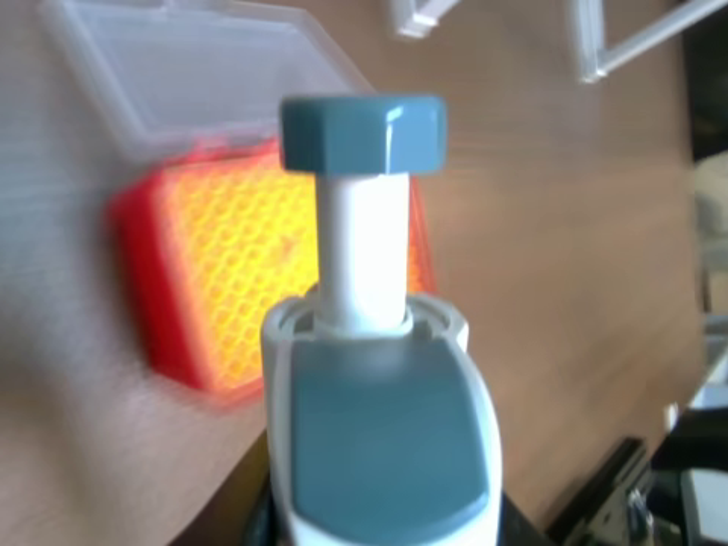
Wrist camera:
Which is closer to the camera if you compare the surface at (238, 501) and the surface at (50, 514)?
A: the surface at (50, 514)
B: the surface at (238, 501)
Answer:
B
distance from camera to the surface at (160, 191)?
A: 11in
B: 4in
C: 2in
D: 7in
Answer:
D
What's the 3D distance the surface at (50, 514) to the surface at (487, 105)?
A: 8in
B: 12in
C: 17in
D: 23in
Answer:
C
